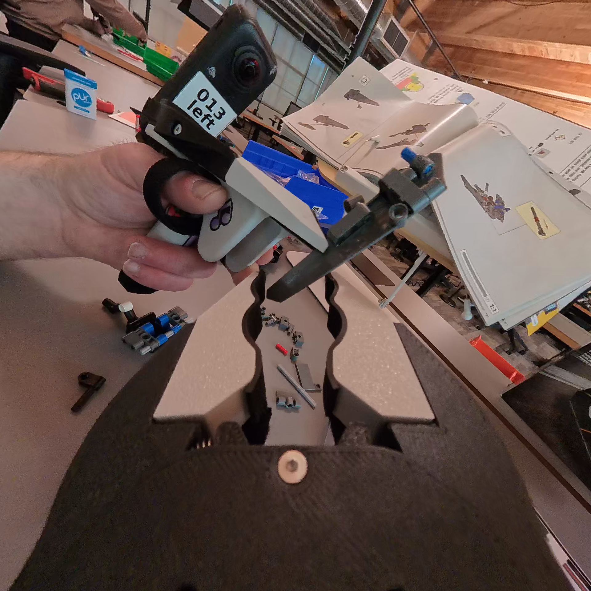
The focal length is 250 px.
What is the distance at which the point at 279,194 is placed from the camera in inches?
4.98

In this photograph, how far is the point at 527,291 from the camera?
280mm

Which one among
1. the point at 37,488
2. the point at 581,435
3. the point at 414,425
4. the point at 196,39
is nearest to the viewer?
the point at 414,425

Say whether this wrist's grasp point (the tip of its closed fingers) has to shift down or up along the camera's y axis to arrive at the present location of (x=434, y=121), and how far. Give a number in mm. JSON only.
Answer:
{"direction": "up", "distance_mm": 247}

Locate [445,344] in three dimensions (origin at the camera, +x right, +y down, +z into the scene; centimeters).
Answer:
(29.9, 9.9, 49.6)

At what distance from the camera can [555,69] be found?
13.006 ft

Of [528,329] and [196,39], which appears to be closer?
[528,329]

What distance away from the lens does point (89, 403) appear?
0.561ft

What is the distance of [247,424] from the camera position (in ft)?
0.674

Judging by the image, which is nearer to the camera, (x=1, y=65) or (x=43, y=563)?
(x=43, y=563)

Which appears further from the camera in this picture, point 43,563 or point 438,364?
point 438,364

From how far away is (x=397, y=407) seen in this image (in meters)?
0.065

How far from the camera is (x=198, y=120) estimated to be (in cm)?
19.4

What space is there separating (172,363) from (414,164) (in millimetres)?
125

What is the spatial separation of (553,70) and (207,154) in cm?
670.2

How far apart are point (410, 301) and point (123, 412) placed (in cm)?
61.4

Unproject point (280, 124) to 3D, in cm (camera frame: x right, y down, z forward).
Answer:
(-2.6, -30.7, 44.4)

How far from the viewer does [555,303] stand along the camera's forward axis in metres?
0.285

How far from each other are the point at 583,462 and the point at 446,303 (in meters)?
3.385

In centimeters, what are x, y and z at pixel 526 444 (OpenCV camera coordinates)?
(34.5, 22.2, 36.9)

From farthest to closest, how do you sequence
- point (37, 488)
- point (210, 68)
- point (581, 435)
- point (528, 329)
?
1. point (581, 435)
2. point (528, 329)
3. point (210, 68)
4. point (37, 488)

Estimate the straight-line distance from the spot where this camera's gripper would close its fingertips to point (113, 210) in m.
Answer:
0.128

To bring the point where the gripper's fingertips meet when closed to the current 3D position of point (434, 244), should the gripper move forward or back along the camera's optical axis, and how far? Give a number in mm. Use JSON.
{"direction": "forward", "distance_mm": 164}

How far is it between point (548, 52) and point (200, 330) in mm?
6269

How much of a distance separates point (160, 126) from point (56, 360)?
0.178m

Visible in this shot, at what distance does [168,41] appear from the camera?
444.6cm

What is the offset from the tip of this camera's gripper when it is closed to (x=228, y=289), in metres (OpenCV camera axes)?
(-0.089, 0.007, 0.174)
